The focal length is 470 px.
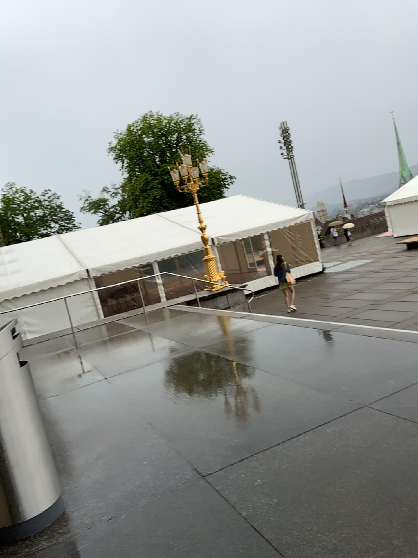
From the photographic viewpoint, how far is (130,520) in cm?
271

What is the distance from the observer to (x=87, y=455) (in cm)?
369

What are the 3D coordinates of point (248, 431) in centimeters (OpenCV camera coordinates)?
(29, 117, 354)

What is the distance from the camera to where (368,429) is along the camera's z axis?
3.15m

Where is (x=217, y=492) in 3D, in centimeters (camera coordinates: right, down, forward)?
(5, 129, 279)

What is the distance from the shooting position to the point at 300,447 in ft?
10.2

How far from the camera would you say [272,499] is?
8.52ft

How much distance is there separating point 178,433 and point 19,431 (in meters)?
1.38

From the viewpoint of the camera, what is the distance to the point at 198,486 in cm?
292

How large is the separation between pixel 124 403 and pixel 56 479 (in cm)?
146

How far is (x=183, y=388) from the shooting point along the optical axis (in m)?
4.80

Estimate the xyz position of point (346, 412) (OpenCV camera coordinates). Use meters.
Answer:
(1.03, 1.01, 3.51)

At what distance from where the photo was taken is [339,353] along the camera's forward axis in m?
4.98

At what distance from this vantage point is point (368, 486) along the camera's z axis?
2.51 meters
